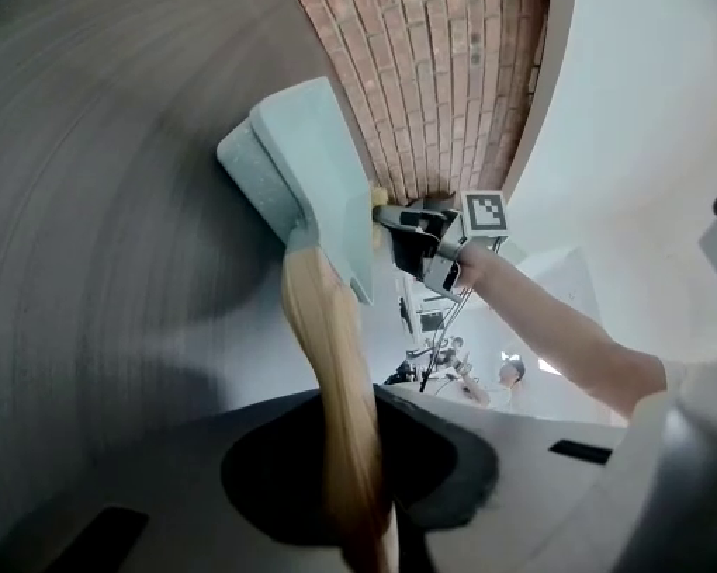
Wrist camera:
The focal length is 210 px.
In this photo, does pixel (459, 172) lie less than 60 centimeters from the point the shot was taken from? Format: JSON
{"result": false}
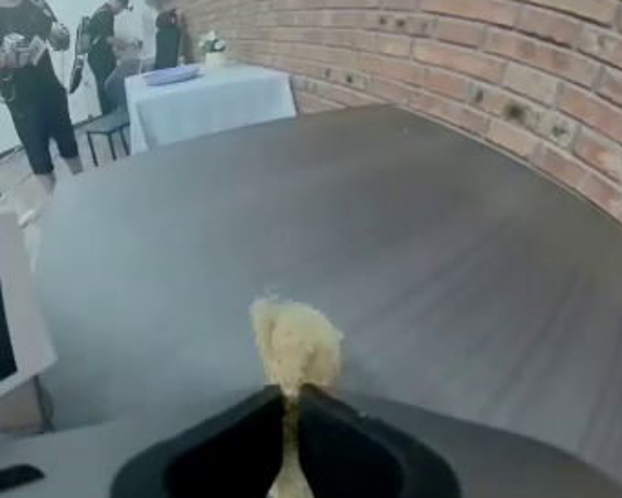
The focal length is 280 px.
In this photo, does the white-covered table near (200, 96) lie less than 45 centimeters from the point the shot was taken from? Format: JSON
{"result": false}
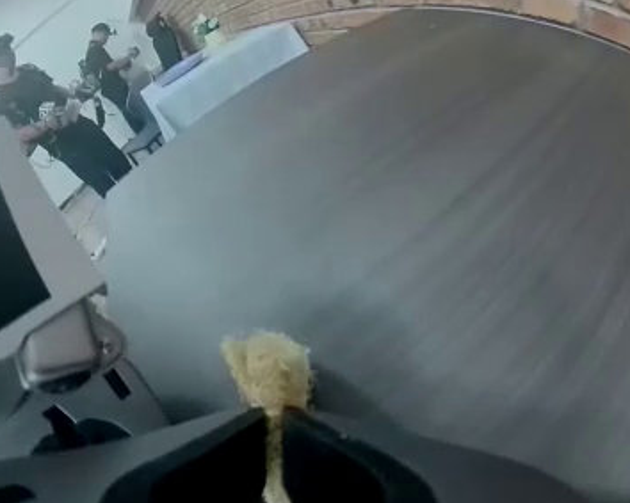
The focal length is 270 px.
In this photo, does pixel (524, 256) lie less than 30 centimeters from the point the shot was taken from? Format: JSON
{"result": true}
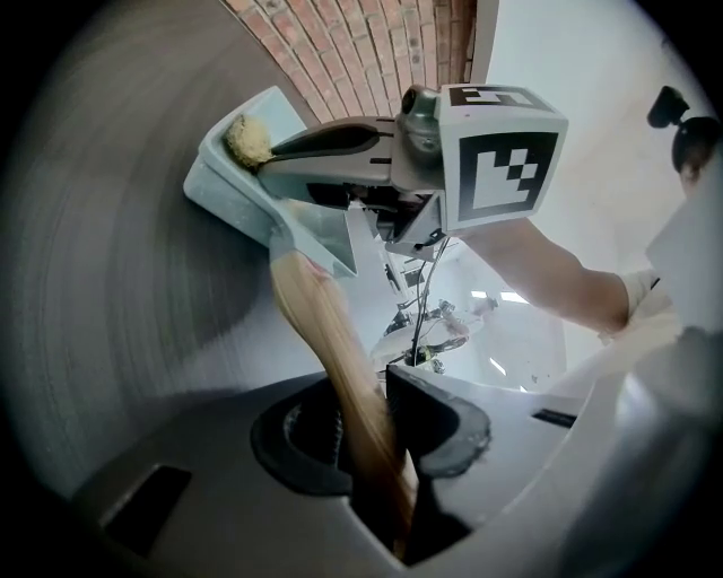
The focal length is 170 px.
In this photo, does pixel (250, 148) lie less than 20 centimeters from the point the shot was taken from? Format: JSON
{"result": true}
